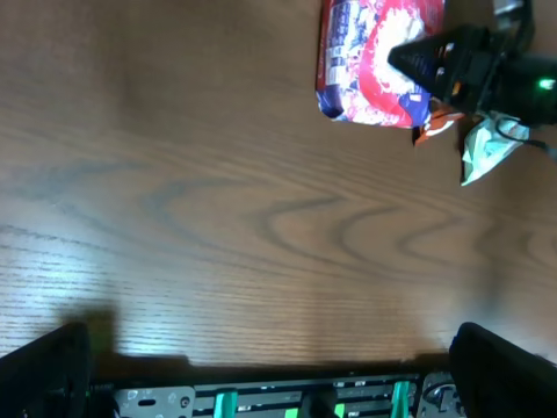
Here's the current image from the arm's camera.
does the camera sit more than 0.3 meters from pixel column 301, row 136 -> Yep
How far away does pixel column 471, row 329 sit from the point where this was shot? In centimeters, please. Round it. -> ~9 centimeters
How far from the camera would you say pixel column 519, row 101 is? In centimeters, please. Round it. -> ~33 centimeters
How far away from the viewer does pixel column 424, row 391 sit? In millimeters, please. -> ~495 millimeters
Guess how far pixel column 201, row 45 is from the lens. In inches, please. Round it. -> ~14 inches
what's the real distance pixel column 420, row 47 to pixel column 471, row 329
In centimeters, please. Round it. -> ~33 centimeters
